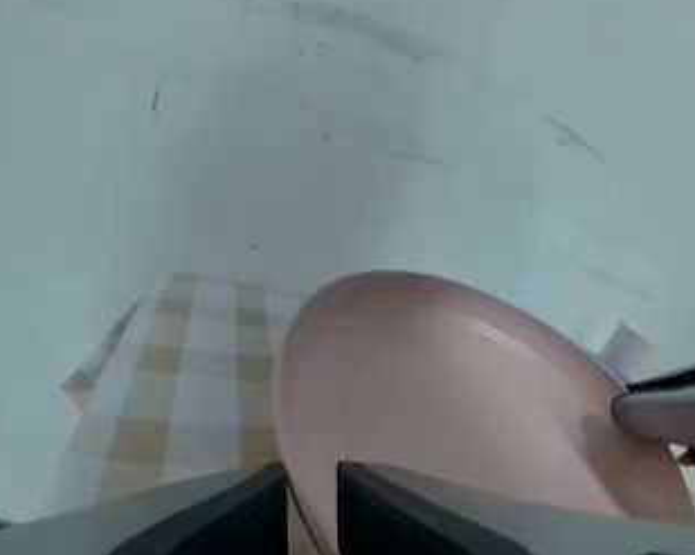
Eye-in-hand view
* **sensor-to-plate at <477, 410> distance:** 17.7 cm
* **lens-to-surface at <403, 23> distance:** 29.0 cm
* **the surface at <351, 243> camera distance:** 36.9 cm
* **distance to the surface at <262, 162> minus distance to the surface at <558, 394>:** 11.1 cm
